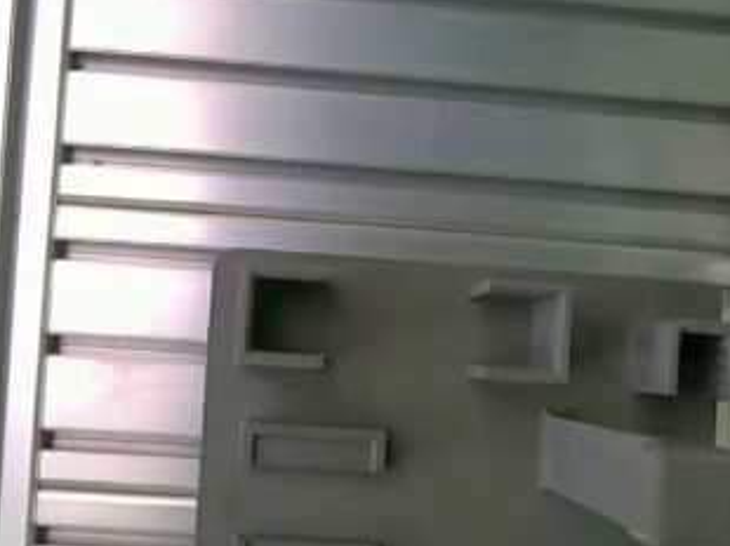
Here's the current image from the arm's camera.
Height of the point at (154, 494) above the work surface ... 0.0 cm
